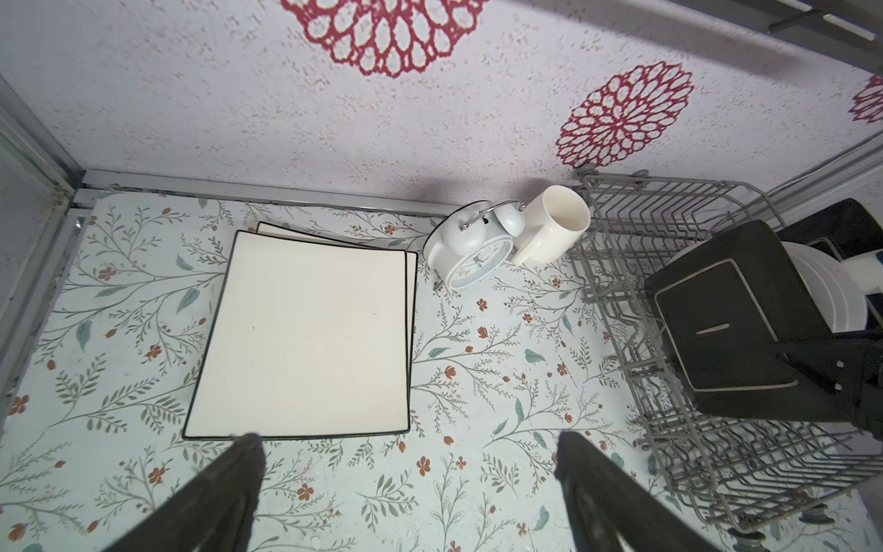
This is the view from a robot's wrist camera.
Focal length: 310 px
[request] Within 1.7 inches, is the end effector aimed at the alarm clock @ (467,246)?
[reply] no
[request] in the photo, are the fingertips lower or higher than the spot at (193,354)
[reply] lower
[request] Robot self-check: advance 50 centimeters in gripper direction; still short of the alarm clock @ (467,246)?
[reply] no
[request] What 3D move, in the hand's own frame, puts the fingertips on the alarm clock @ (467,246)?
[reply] right 2.0 inches, down 1.5 inches and forward 9.8 inches
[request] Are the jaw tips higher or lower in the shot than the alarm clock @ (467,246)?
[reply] lower
